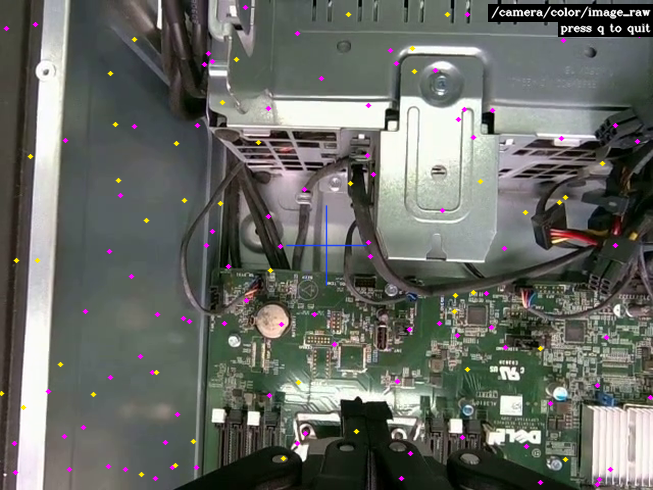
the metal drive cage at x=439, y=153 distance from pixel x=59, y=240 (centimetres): 13.4
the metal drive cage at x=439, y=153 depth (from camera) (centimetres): 16.3
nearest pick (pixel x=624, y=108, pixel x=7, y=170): pixel x=7, y=170
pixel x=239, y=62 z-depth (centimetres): 11.8
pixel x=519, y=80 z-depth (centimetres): 16.2
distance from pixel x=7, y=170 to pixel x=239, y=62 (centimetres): 6.7
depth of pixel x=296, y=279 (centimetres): 24.6
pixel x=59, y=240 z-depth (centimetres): 10.3
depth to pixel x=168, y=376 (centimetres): 20.0
